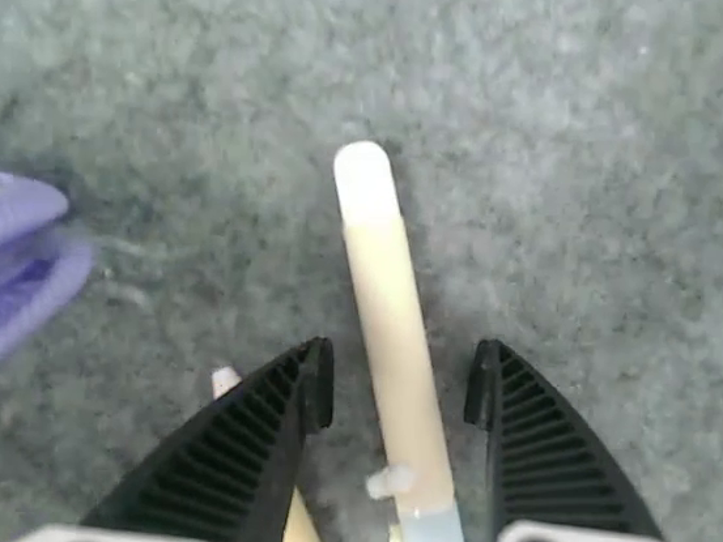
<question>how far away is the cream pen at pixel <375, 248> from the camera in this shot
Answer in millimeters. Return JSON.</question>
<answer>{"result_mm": 117}</answer>
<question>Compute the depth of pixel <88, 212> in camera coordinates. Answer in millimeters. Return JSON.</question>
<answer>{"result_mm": 127}</answer>
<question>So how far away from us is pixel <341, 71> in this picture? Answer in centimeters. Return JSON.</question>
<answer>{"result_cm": 12.6}</answer>
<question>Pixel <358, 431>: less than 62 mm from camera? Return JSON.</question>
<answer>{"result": false}</answer>
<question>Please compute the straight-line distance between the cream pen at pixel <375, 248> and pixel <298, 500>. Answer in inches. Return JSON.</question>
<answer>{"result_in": 2.1}</answer>
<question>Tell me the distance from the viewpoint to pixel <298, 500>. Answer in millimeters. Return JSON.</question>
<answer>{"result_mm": 122}</answer>
